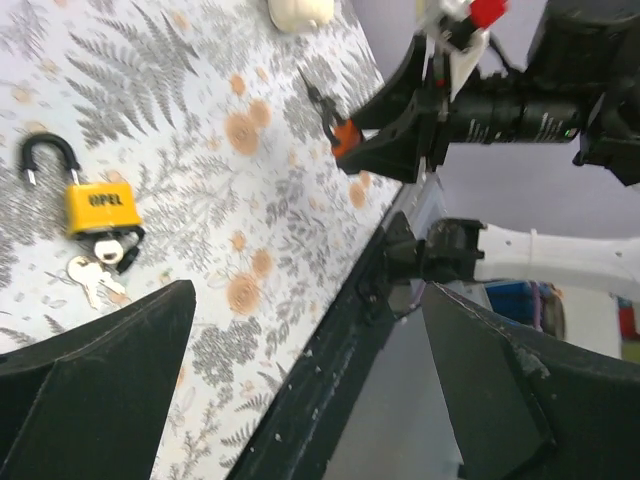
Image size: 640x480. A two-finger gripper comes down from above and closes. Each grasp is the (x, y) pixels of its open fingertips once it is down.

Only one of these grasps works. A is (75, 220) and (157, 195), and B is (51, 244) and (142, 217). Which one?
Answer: B

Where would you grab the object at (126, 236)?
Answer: [[47, 241], [141, 208]]

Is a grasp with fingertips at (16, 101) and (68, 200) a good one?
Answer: No

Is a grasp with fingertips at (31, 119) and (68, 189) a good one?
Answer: No

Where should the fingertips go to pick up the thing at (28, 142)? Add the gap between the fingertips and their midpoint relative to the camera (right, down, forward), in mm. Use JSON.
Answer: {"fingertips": [[5, 161], [78, 150]], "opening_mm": 48, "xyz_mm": [-190, -62, 275]}

